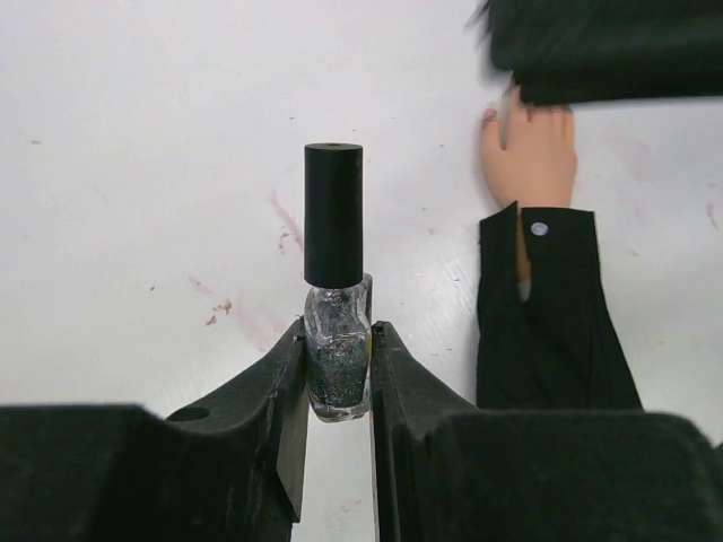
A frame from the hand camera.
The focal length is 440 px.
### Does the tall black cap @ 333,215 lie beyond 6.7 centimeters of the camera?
Yes

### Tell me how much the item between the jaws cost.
I can't tell its price from a photo.

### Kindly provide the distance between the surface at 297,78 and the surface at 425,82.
~12.9 centimeters

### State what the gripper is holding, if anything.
It is holding a small bottle of glittery nail polish with a black cap.

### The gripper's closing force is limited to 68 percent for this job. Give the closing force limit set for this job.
68 percent

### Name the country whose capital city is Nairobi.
Nairobi is the capital of Kenya.

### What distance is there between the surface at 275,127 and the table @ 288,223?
Straight line: 10.2 centimeters.

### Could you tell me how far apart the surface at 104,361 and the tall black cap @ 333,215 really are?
They're about 30.6 centimeters apart.

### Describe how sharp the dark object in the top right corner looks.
It looks blurry and out of focus.

